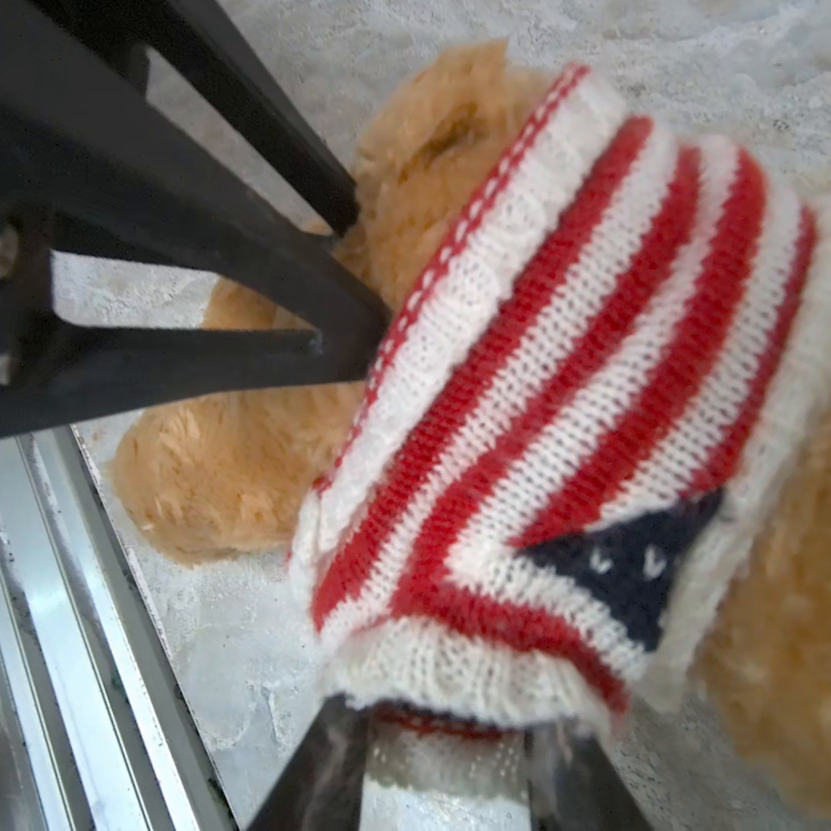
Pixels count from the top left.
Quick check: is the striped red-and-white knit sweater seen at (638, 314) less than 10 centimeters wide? Yes
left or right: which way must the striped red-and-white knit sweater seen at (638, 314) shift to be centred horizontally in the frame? Left
